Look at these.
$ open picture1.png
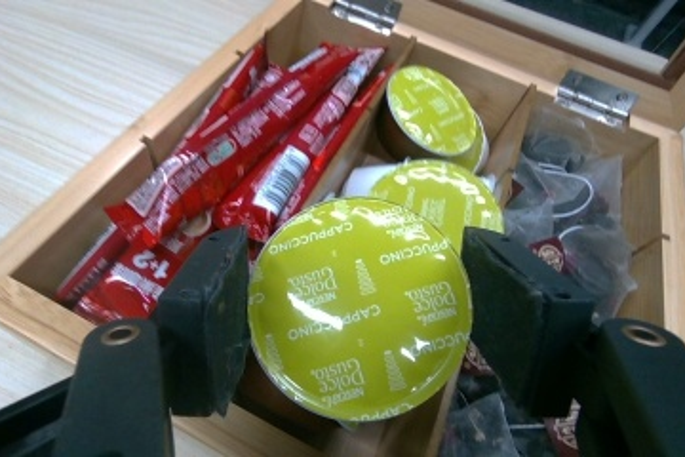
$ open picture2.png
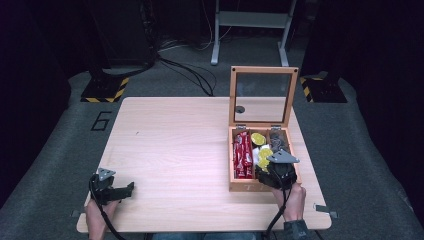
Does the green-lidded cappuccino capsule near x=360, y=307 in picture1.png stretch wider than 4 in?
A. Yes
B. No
B.
